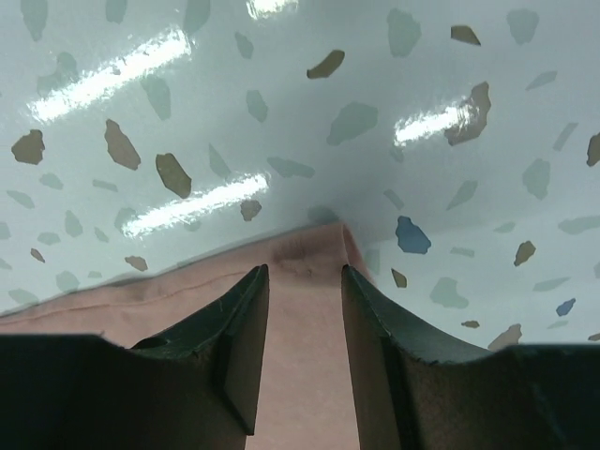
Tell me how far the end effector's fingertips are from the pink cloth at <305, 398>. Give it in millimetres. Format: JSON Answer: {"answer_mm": 113}
